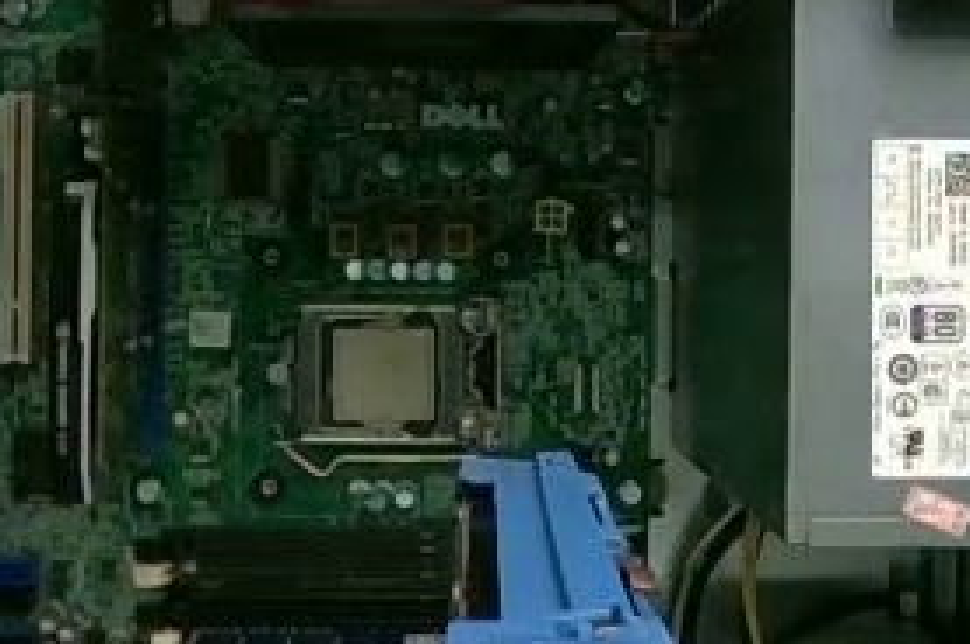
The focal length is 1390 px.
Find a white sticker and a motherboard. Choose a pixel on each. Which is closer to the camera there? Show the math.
White sticker: pixel (961, 208), depth: about 31.6 cm
Motherboard: pixel (208, 372), depth: about 44.9 cm
Comparison: 31.6 < 44.9
Closer: white sticker
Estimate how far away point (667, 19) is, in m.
0.42
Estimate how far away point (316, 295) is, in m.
0.45
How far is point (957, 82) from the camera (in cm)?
31.6
